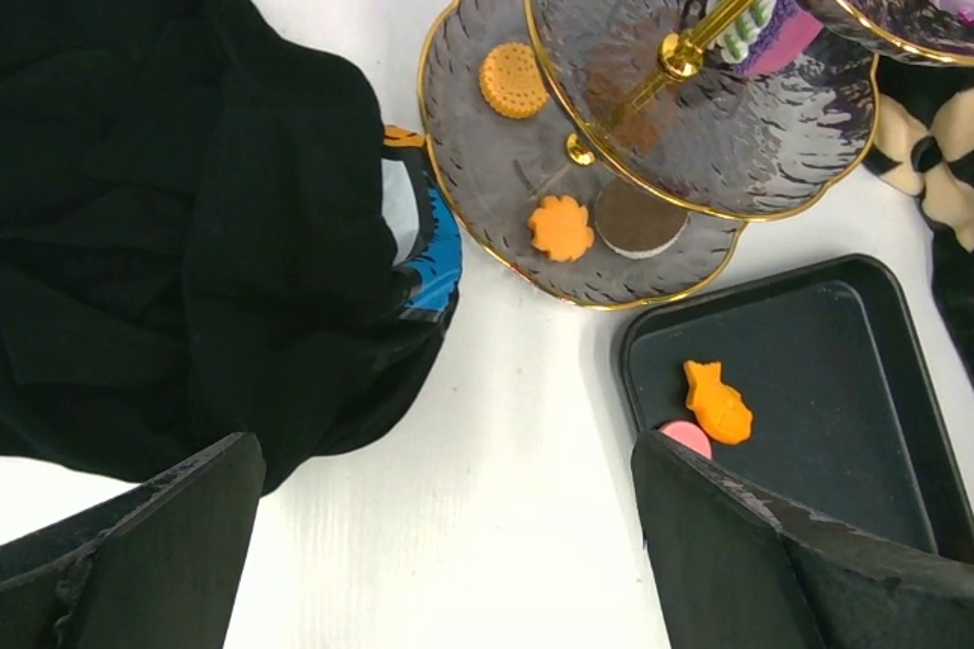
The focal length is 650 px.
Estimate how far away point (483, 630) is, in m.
0.38
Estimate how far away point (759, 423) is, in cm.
45.1
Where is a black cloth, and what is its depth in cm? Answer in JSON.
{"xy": [149, 294], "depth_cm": 30.5}
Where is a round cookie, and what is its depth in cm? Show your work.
Location: (512, 86)
Edges: (498, 47), (524, 118)
Span in pixels = sqrt((524 - 498)^2 + (118 - 47)^2) = 76 px
Actual span ≈ 4.7 cm
Distance from the camera = focal length * actual span / span in pixels = 650 * 4.7 / 76 = 40.2 cm
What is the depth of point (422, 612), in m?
0.38
